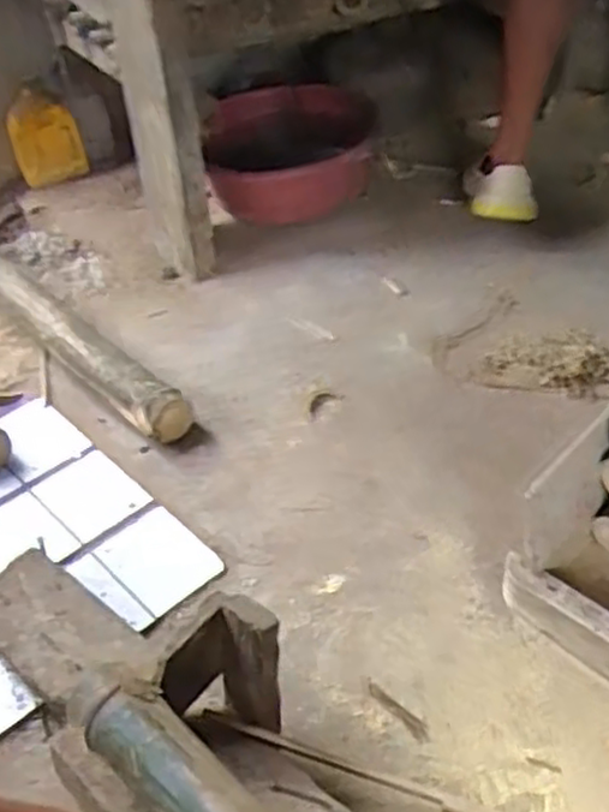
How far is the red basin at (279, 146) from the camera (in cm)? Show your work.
Edges: (202, 151), (371, 151)
True size ≈ 29.3 cm
Size in pixels = 371 − 202 = 169 px
Focal length ≈ 850 px
Depth = focal length × true size / size in pixels = 850 × 29.3 / 169 = 147.4 cm
